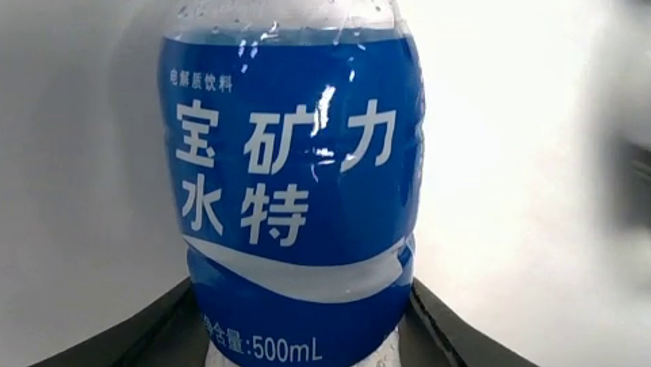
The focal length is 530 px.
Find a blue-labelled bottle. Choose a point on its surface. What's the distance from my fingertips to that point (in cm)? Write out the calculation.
Where the fingertips would meet: at (305, 289), depth ≈ 14.9 cm
Blue-labelled bottle: at (290, 72), depth ≈ 8.8 cm
Forward = object depth - fingertip depth = 8.8 - 14.9 = -6.1 cm
Right of the fingertips ≈ 0.0 cm
Down from the fingertips ≈ -4.3 cm
Distance = √(forward² + right² + down²) = √((-6.1)² + 0.0² + (-4.3)²) = 7.5 cm
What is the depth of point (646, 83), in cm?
17.2
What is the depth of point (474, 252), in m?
0.193
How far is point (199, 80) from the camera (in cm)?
9.1
